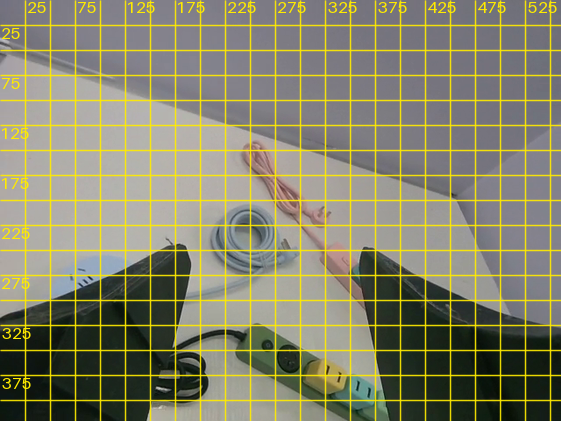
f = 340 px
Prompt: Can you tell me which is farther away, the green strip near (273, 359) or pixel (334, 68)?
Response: pixel (334, 68)

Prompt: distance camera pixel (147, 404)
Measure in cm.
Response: 10.6 centimetres

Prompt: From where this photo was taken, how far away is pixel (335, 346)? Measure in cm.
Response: 54.1 centimetres

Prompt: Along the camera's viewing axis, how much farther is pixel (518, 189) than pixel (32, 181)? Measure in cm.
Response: 43.6 centimetres

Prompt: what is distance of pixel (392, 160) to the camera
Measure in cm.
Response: 92.7 centimetres

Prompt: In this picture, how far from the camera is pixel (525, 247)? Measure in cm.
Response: 85.7 centimetres

